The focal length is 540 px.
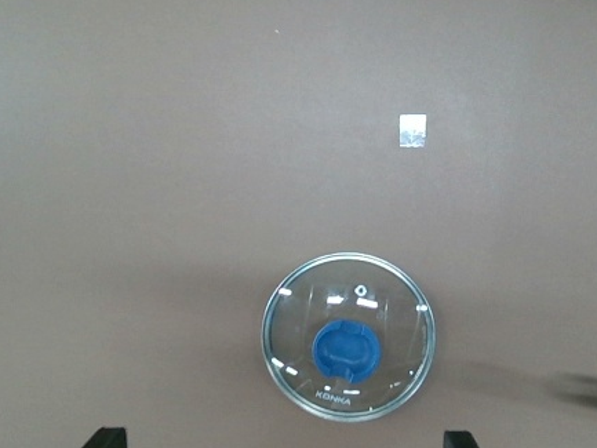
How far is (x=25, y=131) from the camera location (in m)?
0.547

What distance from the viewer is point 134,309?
549 mm

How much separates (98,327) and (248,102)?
0.905ft

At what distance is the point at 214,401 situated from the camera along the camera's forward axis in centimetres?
54.7

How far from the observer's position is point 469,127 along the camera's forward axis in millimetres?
500

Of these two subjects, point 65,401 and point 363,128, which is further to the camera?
point 65,401

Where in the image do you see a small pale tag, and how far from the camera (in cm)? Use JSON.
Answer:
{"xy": [414, 134], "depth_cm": 50.6}

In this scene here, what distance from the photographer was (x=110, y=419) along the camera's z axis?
0.561m

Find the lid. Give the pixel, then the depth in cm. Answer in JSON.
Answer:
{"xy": [350, 335], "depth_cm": 49.9}

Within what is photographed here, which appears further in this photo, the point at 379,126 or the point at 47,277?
the point at 47,277

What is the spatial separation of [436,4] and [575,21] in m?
0.129

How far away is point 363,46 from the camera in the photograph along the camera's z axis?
1.658ft

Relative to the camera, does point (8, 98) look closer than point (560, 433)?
No

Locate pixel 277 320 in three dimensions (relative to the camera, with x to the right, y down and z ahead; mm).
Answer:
(-20, 97, 534)

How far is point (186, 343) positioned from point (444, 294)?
26.4 centimetres

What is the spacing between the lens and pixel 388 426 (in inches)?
20.89

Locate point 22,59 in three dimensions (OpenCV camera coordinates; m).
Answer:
(-0.273, -0.162, 0.542)

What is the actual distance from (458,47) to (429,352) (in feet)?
0.960

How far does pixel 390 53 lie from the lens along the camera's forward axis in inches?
19.81
